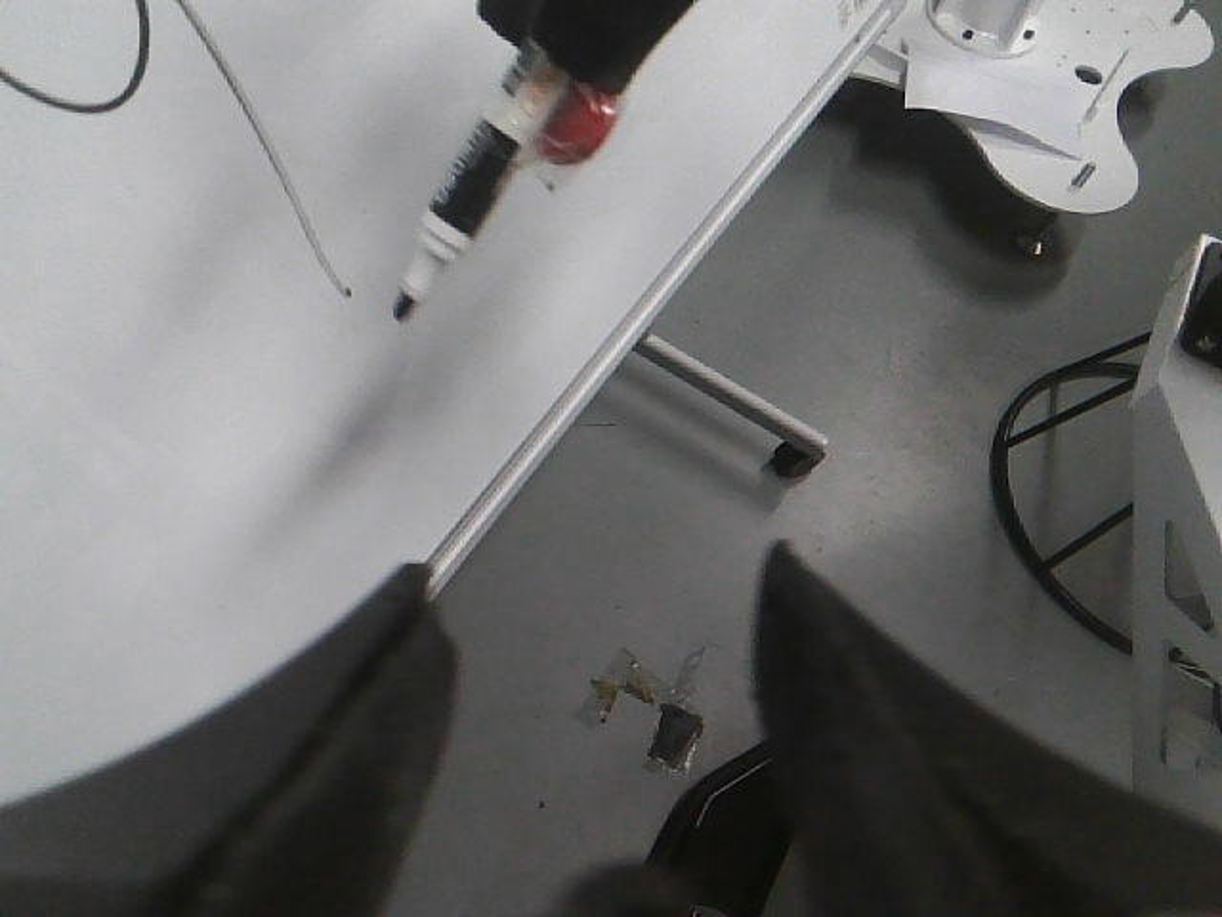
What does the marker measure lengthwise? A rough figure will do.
8 cm
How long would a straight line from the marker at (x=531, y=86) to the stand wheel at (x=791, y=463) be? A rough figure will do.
107 cm
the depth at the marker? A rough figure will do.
25 cm
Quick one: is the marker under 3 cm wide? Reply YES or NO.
YES
